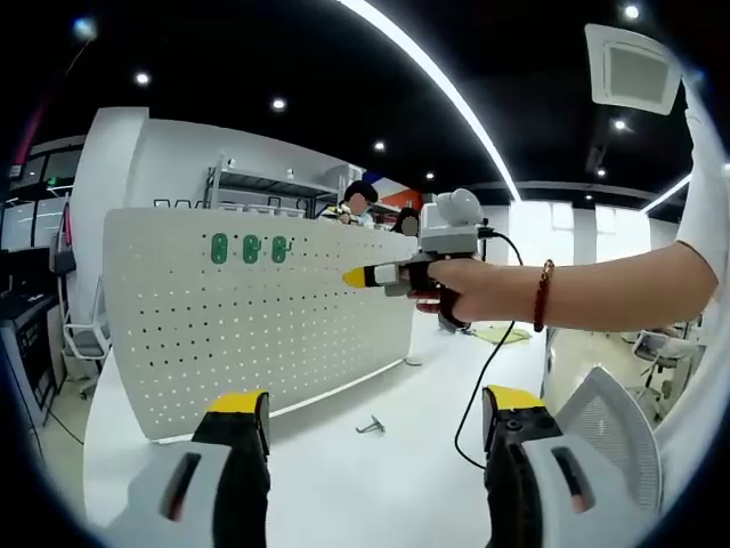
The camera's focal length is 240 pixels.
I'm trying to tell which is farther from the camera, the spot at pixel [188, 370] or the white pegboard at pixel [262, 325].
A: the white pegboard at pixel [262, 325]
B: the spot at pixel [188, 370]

A

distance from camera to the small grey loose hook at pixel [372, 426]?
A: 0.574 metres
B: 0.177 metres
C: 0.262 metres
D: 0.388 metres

D

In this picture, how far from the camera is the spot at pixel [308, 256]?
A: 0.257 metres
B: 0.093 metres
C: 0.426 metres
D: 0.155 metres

C

